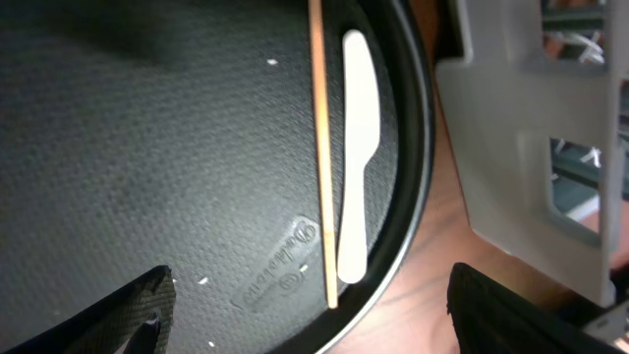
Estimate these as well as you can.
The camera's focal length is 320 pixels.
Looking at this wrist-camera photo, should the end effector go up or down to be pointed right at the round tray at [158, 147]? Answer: up
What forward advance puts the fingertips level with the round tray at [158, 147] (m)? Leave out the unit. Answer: 0.094
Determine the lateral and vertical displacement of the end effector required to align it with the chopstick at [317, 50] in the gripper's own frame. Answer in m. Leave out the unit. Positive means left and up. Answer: -0.003, 0.061
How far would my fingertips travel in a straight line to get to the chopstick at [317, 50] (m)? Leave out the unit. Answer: 0.131
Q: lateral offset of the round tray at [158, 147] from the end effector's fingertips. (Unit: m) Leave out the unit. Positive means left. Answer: 0.085
